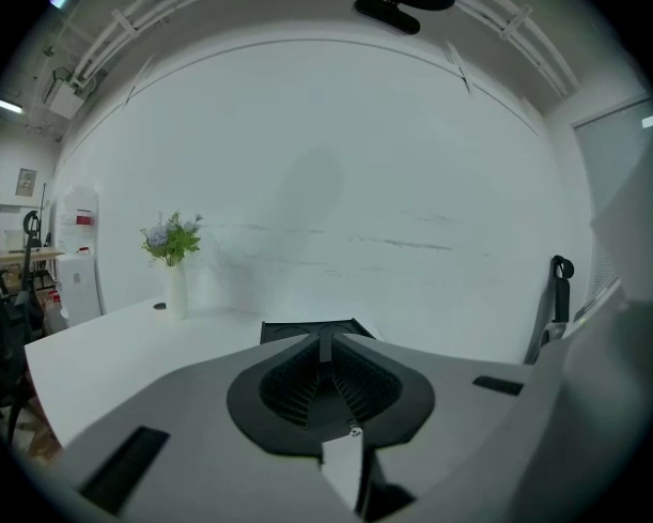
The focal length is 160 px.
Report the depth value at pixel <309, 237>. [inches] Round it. 20in
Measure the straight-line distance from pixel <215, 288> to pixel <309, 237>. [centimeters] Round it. 39cm
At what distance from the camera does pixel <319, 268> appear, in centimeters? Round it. 52cm
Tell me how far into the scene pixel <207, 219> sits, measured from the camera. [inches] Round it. 19in
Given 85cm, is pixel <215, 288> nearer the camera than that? yes
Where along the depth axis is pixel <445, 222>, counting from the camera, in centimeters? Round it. 51cm
